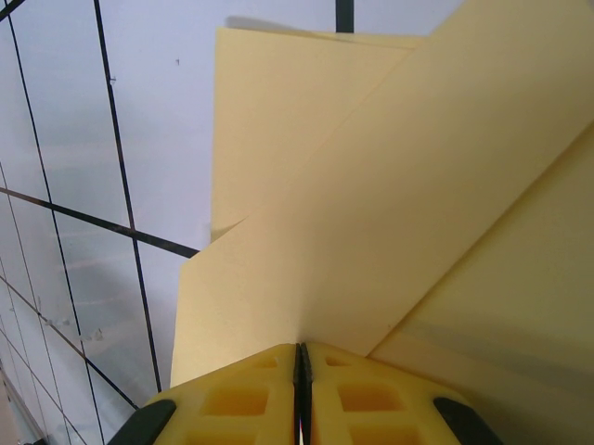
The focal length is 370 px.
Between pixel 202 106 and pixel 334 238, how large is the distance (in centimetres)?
5.2

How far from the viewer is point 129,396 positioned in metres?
0.194

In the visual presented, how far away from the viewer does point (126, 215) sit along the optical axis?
0.475 ft

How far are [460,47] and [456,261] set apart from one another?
34 mm

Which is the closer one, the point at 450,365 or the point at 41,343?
the point at 450,365

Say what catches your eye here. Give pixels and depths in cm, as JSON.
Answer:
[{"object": "paper", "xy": [371, 204], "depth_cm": 7.1}]

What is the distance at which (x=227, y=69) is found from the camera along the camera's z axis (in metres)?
0.088

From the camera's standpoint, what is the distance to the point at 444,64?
0.057 metres

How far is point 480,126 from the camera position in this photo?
0.183ft

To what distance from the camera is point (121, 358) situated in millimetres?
189

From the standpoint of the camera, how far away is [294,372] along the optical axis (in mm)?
73

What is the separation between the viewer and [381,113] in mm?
66

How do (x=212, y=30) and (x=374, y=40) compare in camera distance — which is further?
(x=212, y=30)

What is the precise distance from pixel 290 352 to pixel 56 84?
161 millimetres

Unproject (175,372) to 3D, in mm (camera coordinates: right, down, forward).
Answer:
(-48, 58, 145)

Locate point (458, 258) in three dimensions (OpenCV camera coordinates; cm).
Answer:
(2.8, 0.5, 6.2)

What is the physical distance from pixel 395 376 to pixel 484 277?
0.026 meters

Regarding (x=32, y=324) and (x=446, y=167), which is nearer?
(x=446, y=167)
